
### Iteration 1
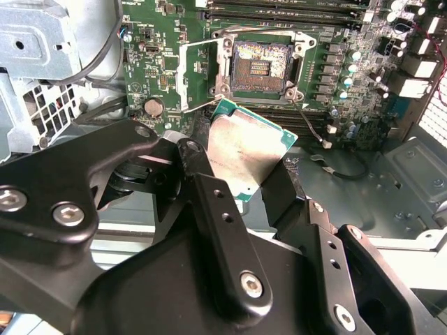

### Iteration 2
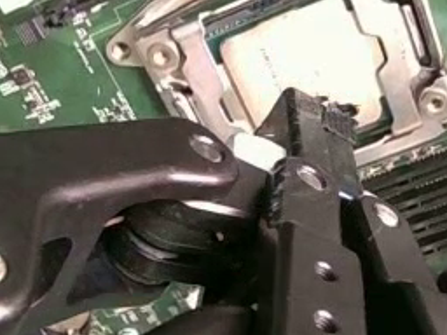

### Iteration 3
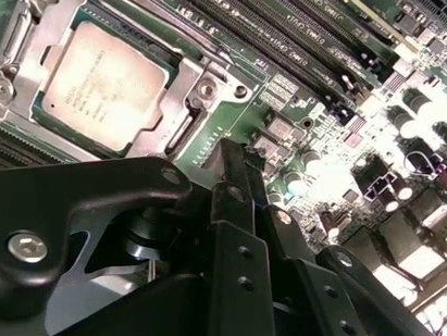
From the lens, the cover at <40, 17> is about 6.3 in away.
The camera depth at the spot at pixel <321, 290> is 3.6 in.
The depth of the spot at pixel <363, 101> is 6.4 in.
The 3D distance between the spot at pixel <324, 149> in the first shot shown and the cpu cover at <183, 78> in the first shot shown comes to 7.4 in.
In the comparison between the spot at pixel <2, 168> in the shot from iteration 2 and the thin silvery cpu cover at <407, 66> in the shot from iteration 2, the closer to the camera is the spot at pixel <2, 168> in the shot from iteration 2.
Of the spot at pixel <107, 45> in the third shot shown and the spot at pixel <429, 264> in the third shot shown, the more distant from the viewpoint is the spot at pixel <429, 264> in the third shot shown.
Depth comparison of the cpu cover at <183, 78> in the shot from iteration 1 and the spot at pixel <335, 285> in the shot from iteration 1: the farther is the cpu cover at <183, 78> in the shot from iteration 1.
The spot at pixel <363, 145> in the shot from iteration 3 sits 7.6 in from the camera.
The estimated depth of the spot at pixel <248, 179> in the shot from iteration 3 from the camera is 5.7 in.
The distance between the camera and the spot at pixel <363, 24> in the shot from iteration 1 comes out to 10.2 in.
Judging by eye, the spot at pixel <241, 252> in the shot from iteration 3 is 3.7 in from the camera.
